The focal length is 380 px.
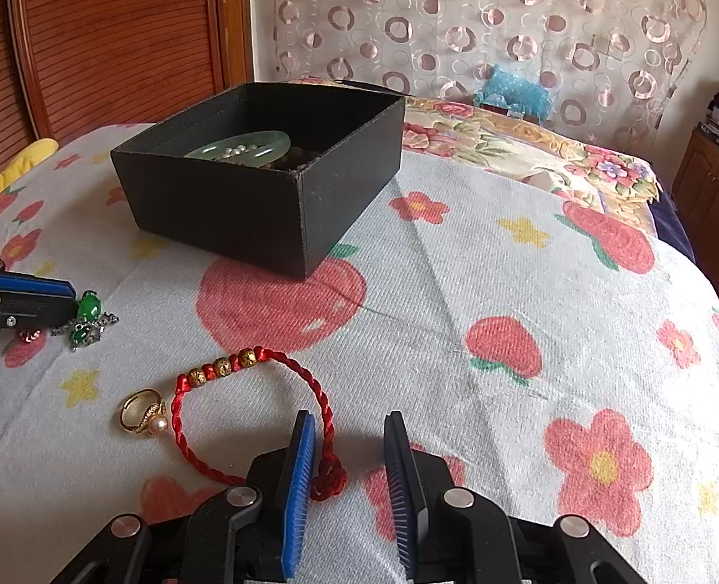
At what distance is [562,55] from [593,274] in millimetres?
1902

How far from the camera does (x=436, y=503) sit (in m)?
0.075

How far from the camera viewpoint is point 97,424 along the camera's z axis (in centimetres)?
11.9

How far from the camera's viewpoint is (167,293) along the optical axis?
0.171 meters

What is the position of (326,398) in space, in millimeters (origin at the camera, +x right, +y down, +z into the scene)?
(-12, 38, 133)

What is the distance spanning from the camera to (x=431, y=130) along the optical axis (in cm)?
107.9

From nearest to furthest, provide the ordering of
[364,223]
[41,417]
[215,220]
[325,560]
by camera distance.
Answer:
1. [325,560]
2. [41,417]
3. [215,220]
4. [364,223]

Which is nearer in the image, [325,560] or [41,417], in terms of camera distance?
[325,560]

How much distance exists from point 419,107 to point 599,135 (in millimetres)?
1088

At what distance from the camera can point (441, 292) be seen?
176mm

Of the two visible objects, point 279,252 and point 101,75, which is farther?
point 101,75

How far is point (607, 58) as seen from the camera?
1296mm

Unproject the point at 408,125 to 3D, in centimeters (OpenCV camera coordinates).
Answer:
(15.3, -51.8, 109.9)

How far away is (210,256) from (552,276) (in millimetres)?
182

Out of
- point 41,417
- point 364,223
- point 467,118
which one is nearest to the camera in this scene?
point 41,417

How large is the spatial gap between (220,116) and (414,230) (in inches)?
6.28

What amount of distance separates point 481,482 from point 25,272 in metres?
0.288

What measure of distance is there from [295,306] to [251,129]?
171 millimetres

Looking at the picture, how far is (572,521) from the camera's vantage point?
6.2cm

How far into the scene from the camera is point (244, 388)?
0.136m

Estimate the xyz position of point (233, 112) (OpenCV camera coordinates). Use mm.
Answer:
(-91, -133, 248)

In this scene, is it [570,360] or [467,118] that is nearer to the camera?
[570,360]

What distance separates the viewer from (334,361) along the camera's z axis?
14.7 centimetres
